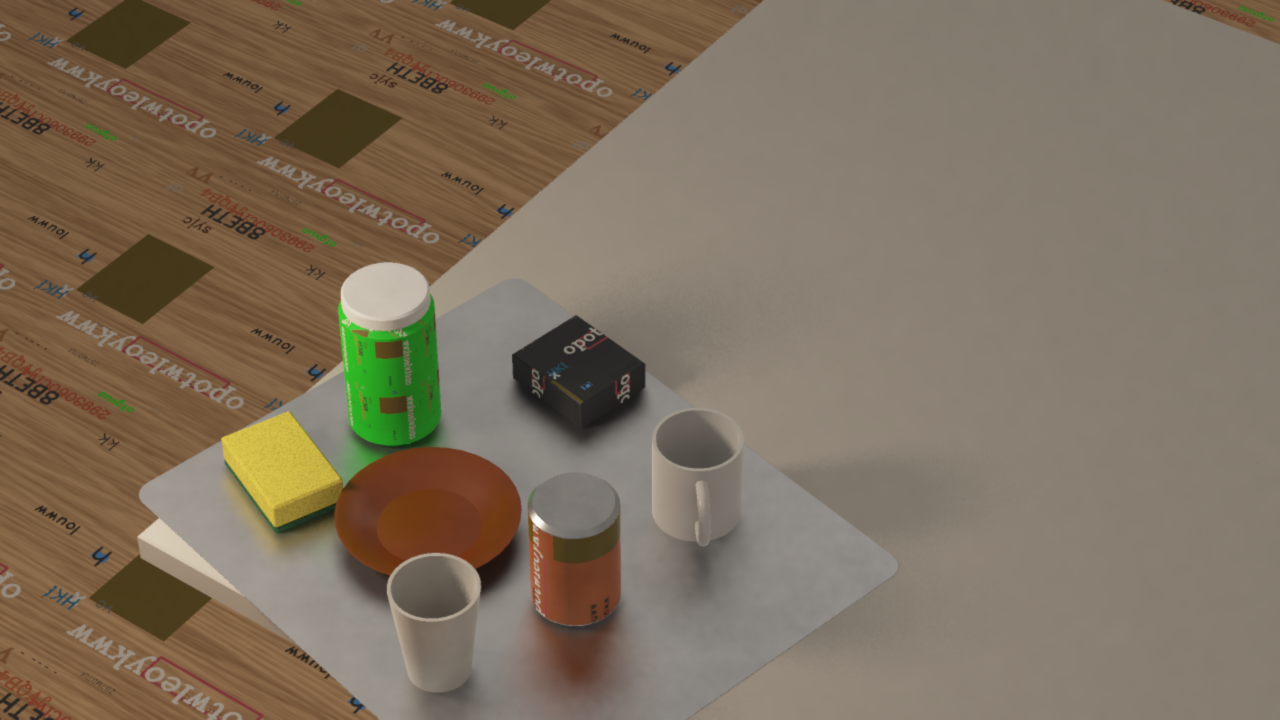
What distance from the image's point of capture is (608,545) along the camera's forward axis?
2319 mm

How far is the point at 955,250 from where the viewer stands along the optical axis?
107.18 inches

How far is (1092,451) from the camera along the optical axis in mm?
2522

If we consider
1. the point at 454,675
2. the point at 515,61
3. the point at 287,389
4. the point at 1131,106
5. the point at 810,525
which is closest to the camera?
the point at 454,675

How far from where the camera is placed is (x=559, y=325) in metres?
2.598

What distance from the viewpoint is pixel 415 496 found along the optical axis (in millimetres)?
2475

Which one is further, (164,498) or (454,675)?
(164,498)

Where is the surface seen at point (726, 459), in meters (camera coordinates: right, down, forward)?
(0.073, 0.084, 2.463)

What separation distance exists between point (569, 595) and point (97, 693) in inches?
44.88

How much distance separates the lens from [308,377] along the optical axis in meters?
3.709

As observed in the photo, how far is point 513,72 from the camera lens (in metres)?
4.190

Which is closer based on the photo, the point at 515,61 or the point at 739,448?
the point at 739,448

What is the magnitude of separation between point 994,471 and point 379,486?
0.527 meters

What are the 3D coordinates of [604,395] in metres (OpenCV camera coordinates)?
(-0.031, 0.031, 2.541)

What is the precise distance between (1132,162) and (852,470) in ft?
1.699

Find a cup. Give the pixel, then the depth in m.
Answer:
[436, 618], 2.247 m

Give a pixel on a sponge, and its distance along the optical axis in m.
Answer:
[282, 471], 2.459 m

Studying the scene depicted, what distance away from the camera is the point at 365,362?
2.458 meters

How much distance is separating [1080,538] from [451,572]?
21.16 inches
